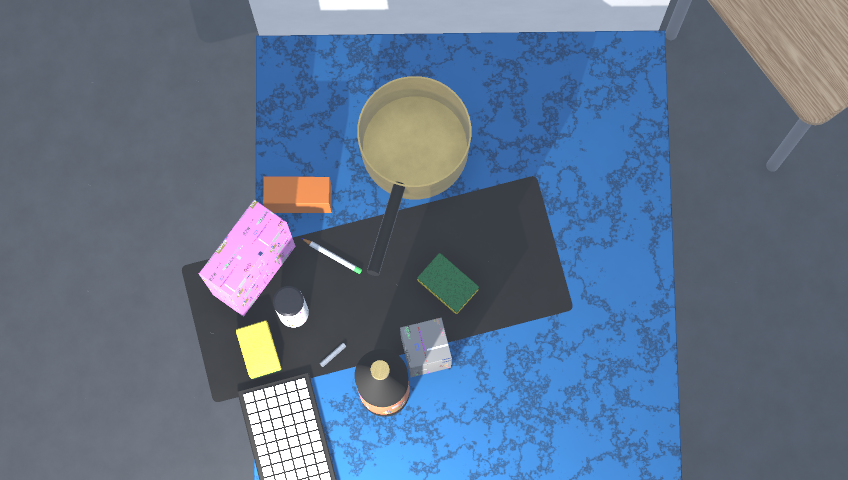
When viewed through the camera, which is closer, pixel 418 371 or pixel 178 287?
pixel 418 371

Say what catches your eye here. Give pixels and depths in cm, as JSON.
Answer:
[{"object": "box", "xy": [426, 347], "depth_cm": 326.1}, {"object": "can", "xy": [290, 306], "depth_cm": 326.9}]

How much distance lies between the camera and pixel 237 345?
3391 mm

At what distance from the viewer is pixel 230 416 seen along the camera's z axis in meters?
4.224

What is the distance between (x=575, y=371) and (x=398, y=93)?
58.9 cm

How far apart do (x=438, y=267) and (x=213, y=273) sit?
1.390 feet

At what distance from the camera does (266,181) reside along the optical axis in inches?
132.45

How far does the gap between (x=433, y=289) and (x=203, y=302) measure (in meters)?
0.410

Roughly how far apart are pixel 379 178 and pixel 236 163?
1034mm

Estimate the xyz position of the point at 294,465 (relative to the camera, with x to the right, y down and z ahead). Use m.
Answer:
(-0.226, 0.393, 3.336)

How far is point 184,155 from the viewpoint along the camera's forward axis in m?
4.338

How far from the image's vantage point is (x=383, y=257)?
129.32 inches

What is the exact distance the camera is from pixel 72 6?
14.460ft

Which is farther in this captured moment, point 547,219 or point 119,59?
point 119,59

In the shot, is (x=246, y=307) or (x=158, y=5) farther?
(x=158, y=5)

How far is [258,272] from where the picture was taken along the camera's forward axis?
10.724 ft

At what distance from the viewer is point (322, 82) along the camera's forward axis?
137.16 inches

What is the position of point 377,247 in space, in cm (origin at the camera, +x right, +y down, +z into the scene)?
(-8.0, 1.3, 328.6)
